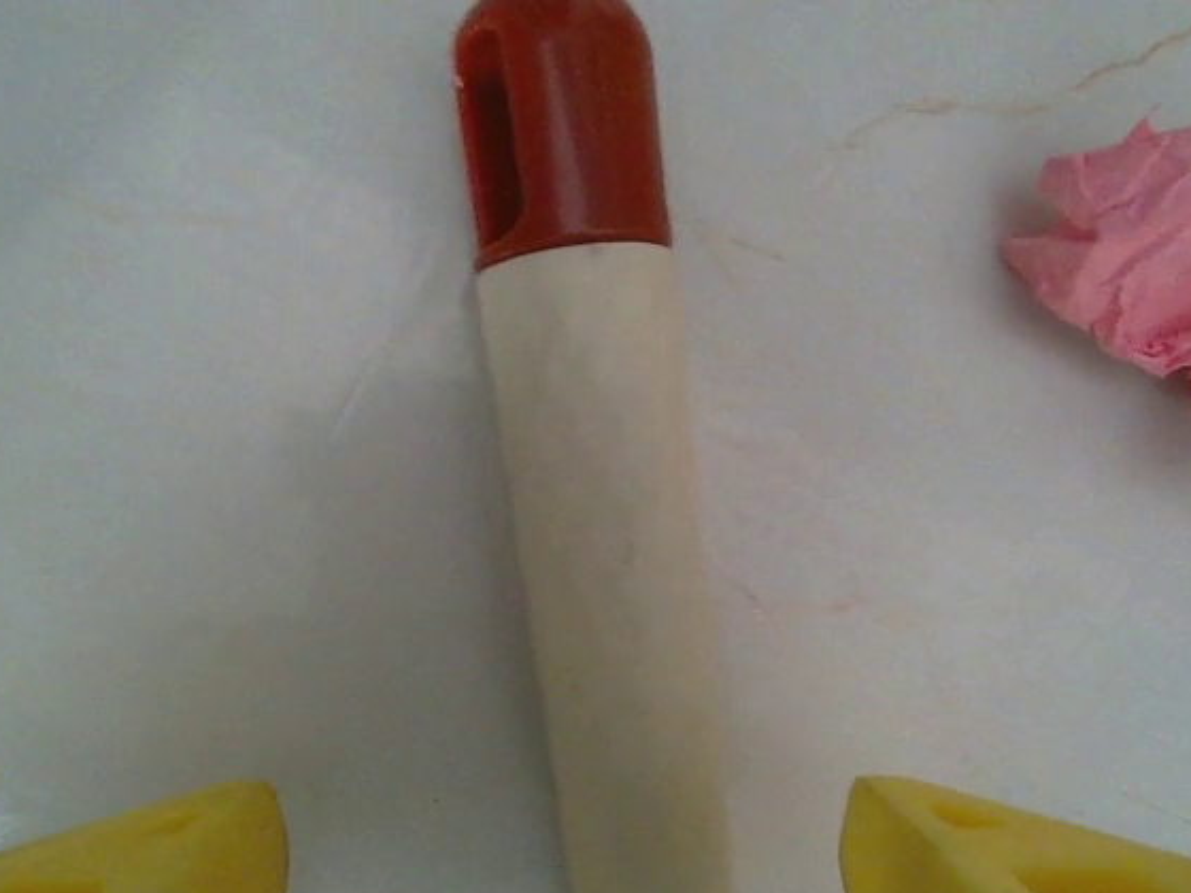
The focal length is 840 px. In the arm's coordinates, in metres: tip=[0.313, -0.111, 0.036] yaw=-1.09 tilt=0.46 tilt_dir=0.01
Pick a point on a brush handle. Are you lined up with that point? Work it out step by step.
Brush handle: pixel (602, 641)
Going straight down, the gripper lands at: (543, 783)
Gap right in the picture: about 0.006 m
Gap up in the picture: about 0.020 m
Picture right, in the arm's axes = (cos(yaw), sin(yaw)) = (cos(-1.09), sin(-1.09)) = (0.462, -0.887)
Picture up, in the arm's axes = (-sin(yaw), cos(yaw)) = (0.887, 0.462)
Move = gap right * picture right + gap up * picture up = 0.006 * (0.462, -0.887) + 0.020 * (0.887, 0.462) = (0.021, 0.004) m
Target = tip + move = (0.313, -0.111) + (0.021, 0.004) = (0.334, -0.107) m
Distance to move = sqrt(0.021^2 + 0.004^2) = 0.021 m
Lined up (within 0.02 m)? 0.021 >= 0.02, so no
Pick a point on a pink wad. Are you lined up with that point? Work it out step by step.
Pink wad: pixel (1145, 264)
Going straight down, the gripper lands at: (543, 783)
Gap right in the picture: about 0.076 m
Gap up in the picture: about 0.064 m
Picture right, in the arm's axes = (cos(yaw), sin(yaw)) = (cos(-1.09), sin(-1.09)) = (0.462, -0.887)
Picture up, in the arm's axes = (-sin(yaw), cos(yaw)) = (0.887, 0.462)
Move = gap right * picture right + gap up * picture up = 0.076 * (0.462, -0.887) + 0.064 * (0.887, 0.462) = (0.092, -0.038) m
Target = tip + move = (0.313, -0.111) + (0.092, -0.038) = (0.405, -0.149) m
Distance to move = sqrt(0.092^2 + (-0.038)^2) = 0.100 m
Lined up (within 0.02 m)? 0.100 >= 0.02, so no
